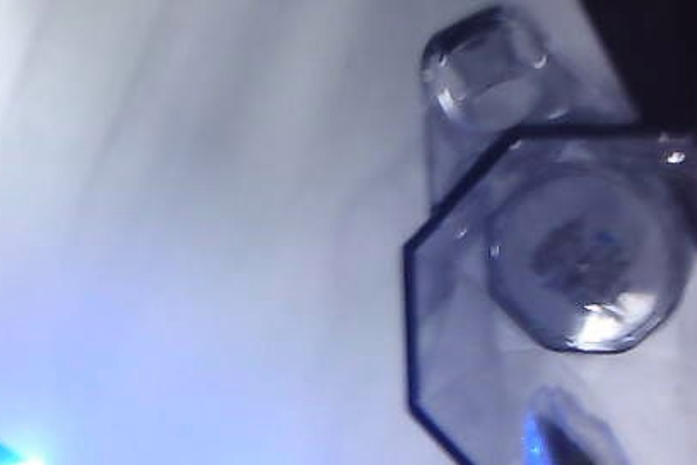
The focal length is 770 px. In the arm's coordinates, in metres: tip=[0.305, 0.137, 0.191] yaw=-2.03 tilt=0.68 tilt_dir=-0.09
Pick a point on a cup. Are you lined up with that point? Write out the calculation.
Cup: pixel (610, 296)
Where the gripper would land if it went straight down: (429, 274)
Gap right in the picture ≈ 0.055 m
Gap up in the picture ≈ -0.004 m
Picture right, in the arm's axes = (cos(yaw), sin(yaw)) = (cos(-2.03), sin(-2.03)) = (-0.443, -0.896)
Picture up, in the arm's axes = (-sin(yaw), cos(yaw)) = (0.896, -0.443)
Move = gap right · picture right + gap up · picture up = 0.055 · (-0.443, -0.896) + (-0.004) · (0.896, -0.443) = (-0.028, -0.048) m
New position = tip + move = (0.305, 0.137) + (-0.028, -0.048) = (0.277, 0.089) m
Length of the move = √((-0.028)² + (-0.048)²) = 0.056 m
Lined up (within 0.02 m)? 0.056 ≥ 0.02, so no
